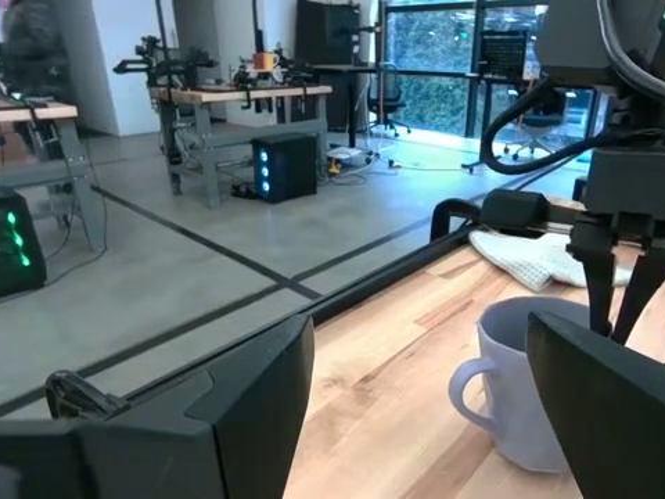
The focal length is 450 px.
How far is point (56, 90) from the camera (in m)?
2.54
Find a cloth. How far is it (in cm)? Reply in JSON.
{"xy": [536, 261], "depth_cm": 61.2}
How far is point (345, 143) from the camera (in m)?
4.84
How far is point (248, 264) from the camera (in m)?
2.49
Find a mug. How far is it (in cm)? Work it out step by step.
Position in the image: (516, 423)
Opposite edges: (504, 455), (527, 297)
Span in the image = sqrt((527 - 504)^2 + (455 - 297)^2) = 160 px
Real span ≈ 11.5 cm
Depth = focal length * real span / span in the image = 450 * 11.5 / 160 = 32.3 cm
